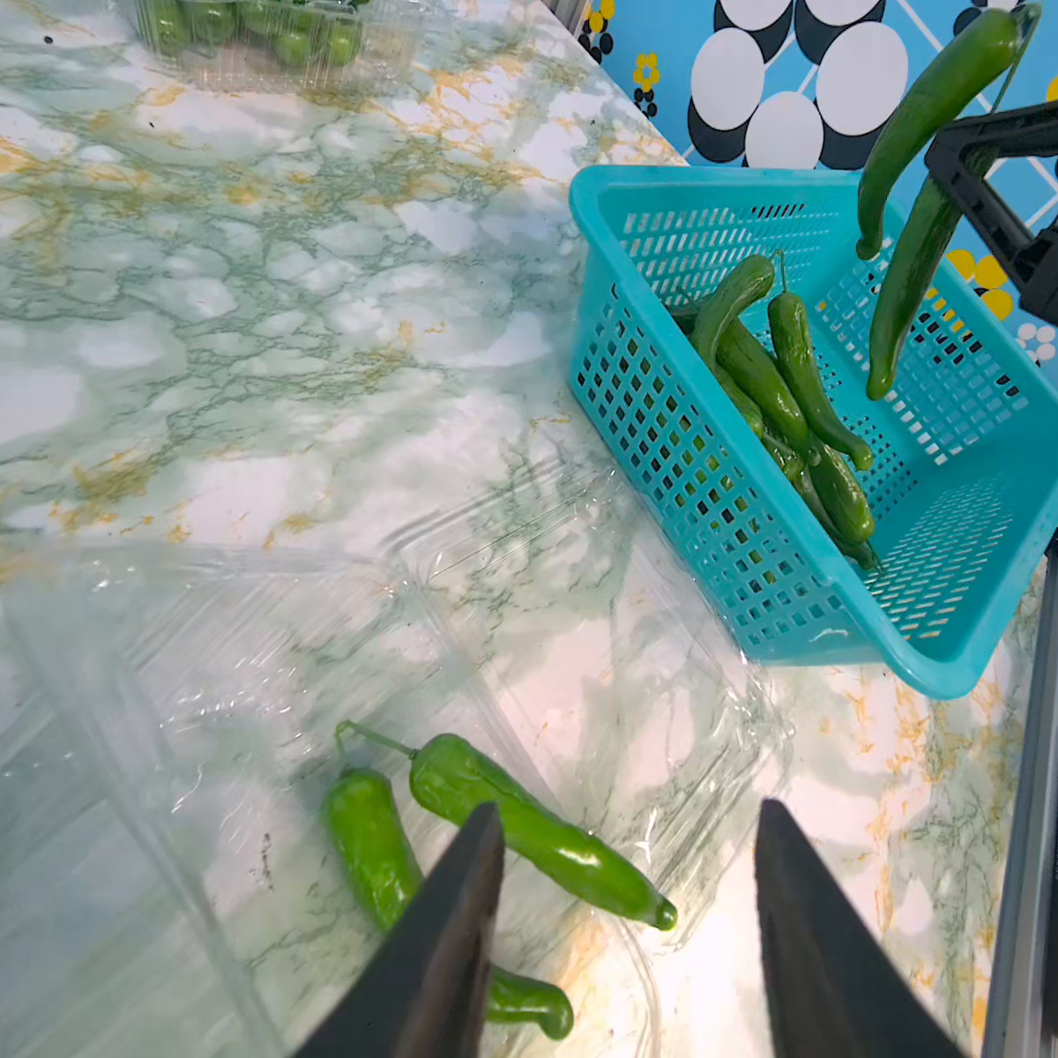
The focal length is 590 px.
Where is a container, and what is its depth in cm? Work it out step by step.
Location: (240, 46)
Opposite edges: (150, 47), (414, 47)
Apparent size = 414 - 150 = 264 px
Real size ≈ 15.9 cm
Depth = focal length * real size / apparent size = 590 * 15.9 / 264 = 35.5 cm
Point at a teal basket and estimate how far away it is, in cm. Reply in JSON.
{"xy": [974, 435], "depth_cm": 48.3}
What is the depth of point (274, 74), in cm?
35.2
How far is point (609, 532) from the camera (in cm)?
31.5
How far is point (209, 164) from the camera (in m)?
0.30
